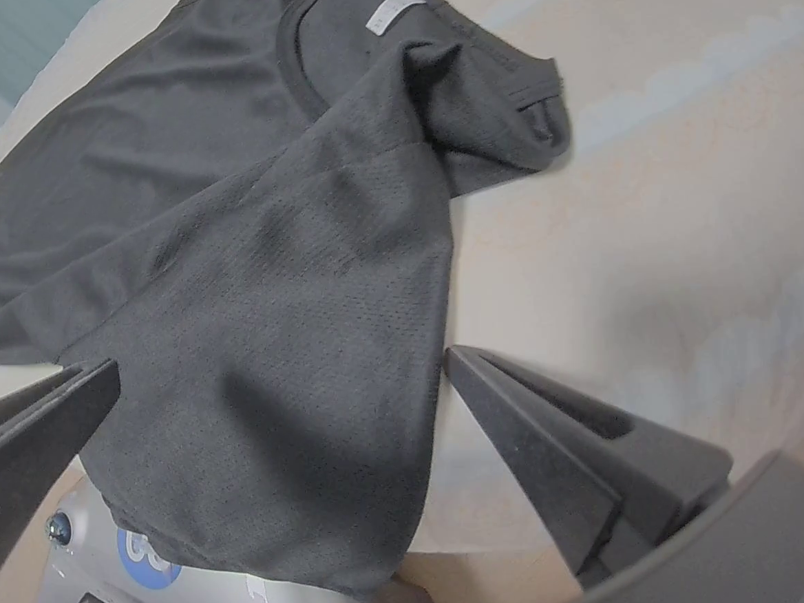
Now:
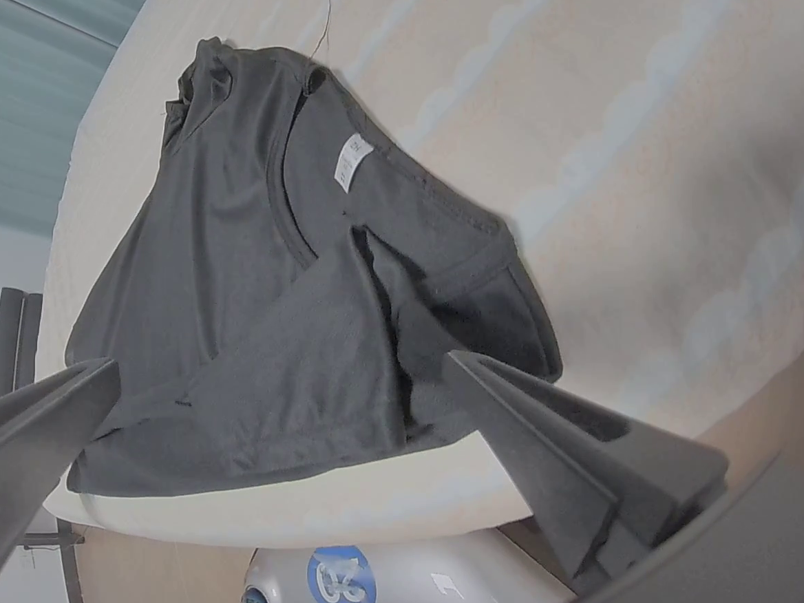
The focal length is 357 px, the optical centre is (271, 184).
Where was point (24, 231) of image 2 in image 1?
[0, 95]
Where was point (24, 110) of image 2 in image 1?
out of view
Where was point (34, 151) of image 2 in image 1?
[38, 18]
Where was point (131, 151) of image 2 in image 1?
[126, 30]
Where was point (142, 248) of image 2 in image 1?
[91, 112]
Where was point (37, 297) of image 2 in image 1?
out of view
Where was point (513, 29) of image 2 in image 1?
out of view
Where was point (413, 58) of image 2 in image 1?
out of view
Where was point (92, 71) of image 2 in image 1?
out of view
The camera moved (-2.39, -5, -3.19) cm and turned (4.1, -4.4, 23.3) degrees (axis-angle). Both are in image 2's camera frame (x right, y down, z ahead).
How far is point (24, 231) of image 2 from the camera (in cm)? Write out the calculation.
Match in image 1: (0, 95)
Lens distortion: too large to triangulate
Depth ≈ 238.0 cm
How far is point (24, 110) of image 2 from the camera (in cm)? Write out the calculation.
Match in image 1: out of view, so can't triangulate
Depth ≈ 170.7 cm
